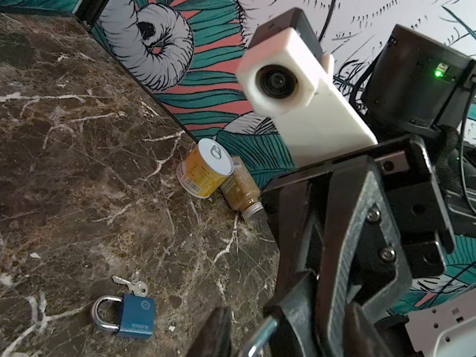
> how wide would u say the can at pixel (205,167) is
9.0 centimeters
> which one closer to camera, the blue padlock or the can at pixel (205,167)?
the blue padlock
